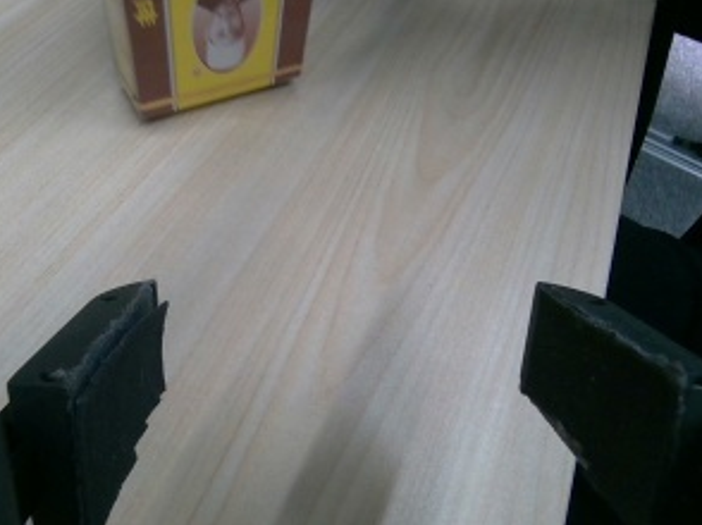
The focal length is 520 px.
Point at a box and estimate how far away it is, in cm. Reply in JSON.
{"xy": [208, 48], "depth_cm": 15.7}
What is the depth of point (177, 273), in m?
0.14
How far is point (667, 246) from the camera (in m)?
0.28
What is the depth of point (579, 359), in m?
0.08
